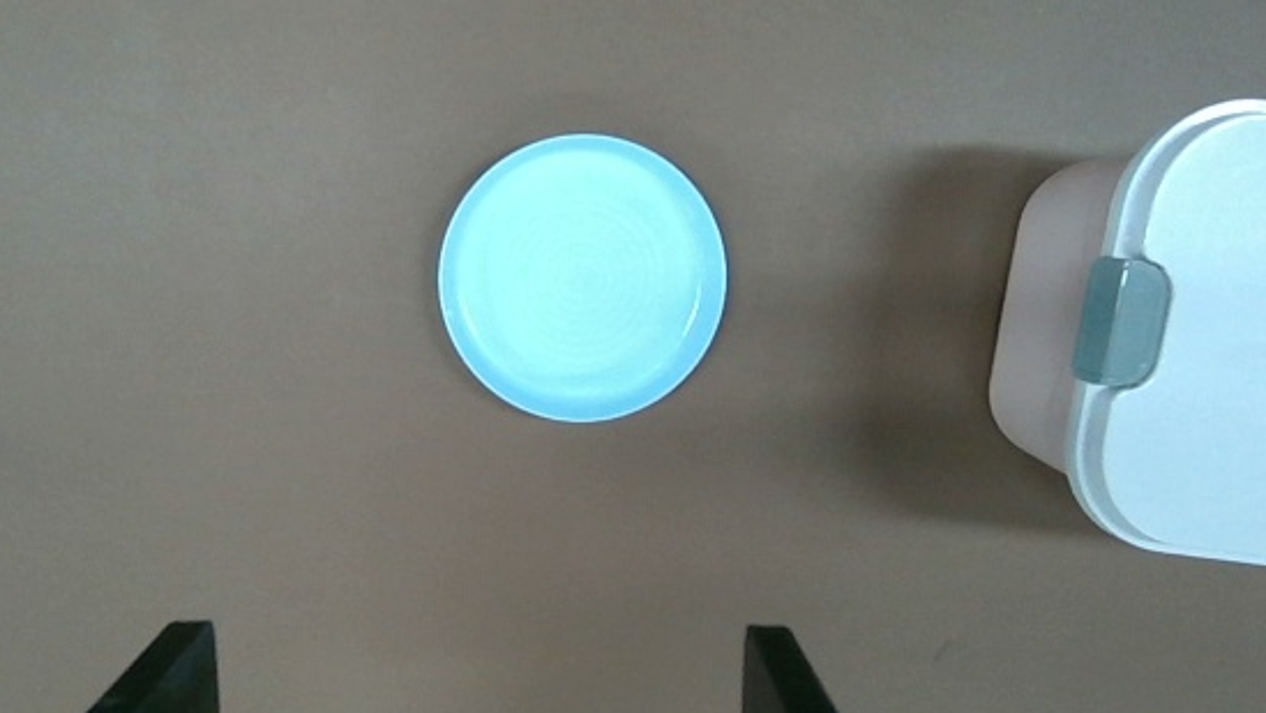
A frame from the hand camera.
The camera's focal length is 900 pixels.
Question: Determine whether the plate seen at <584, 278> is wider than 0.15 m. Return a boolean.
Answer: True

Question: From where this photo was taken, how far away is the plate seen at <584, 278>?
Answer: ~0.591 m

